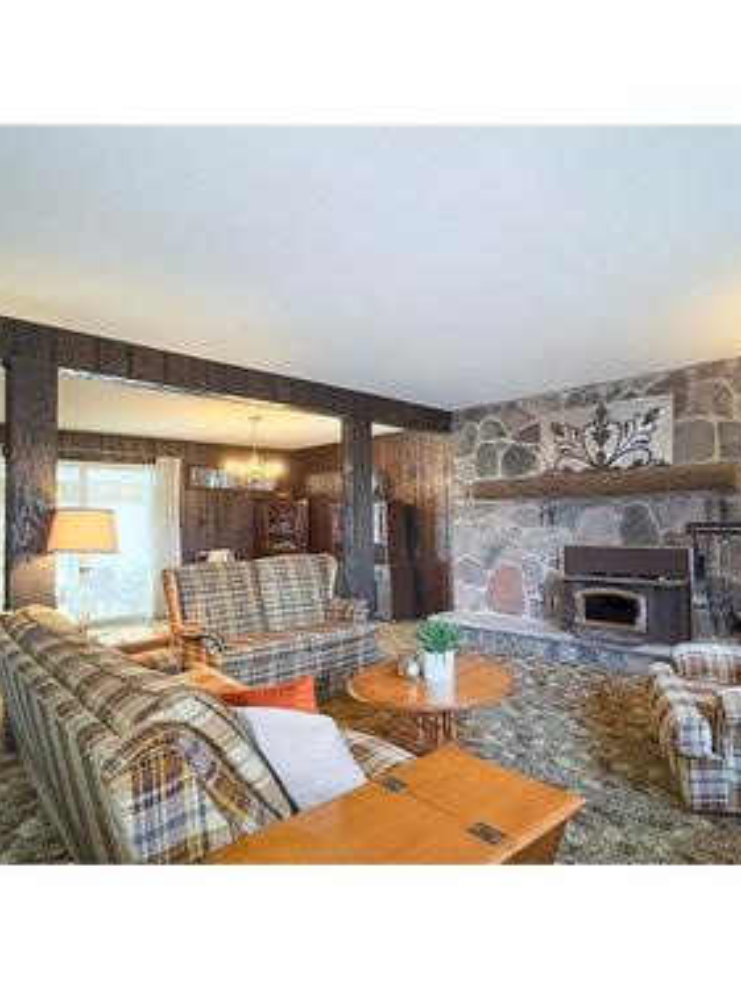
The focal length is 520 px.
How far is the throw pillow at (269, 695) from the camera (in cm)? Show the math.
Edges: (219, 694), (316, 694)
Physical size ≈ 29.7 cm
Apparent size = 316 - 219 = 97 px
Depth = focal length × physical size / apparent size = 520 × 29.7 / 97 = 159.2 cm
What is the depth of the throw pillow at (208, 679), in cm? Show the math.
Edges: (186, 668), (240, 694)
Physical size ≈ 29.1 cm
Apparent size = √((240 - 186)² + (694 - 668)²) = 60 px
Depth = focal length × physical size / apparent size = 520 × 29.1 / 60 = 252.2 cm
